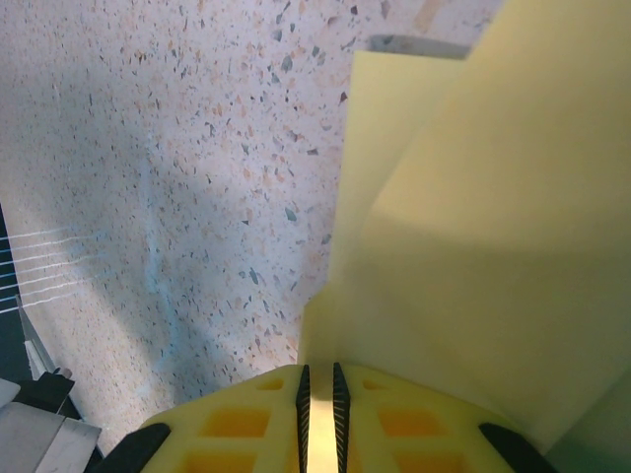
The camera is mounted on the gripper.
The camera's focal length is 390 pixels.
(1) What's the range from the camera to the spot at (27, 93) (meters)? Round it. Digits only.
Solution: 0.27
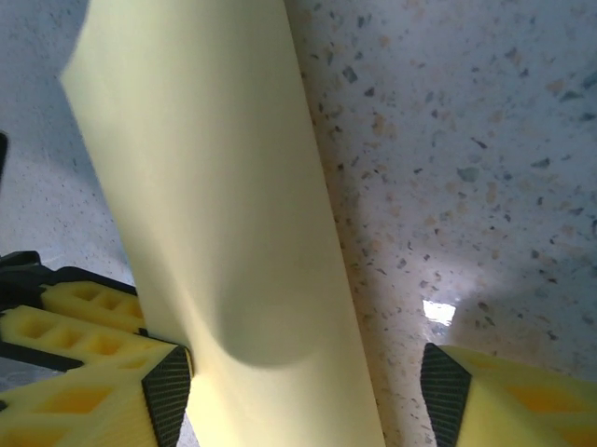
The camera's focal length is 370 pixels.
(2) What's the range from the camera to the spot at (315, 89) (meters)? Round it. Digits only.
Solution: 0.10
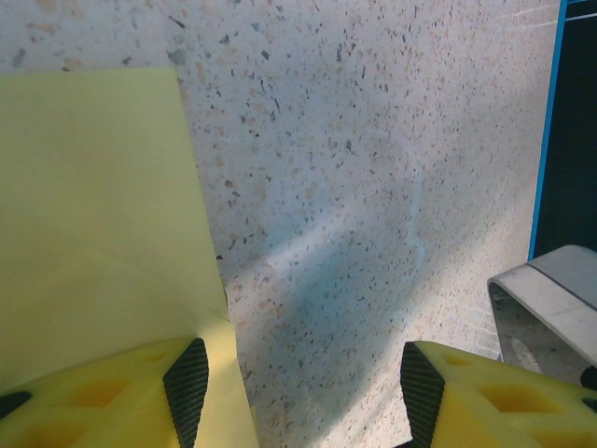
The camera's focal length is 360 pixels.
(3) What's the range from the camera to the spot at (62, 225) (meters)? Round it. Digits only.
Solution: 0.07
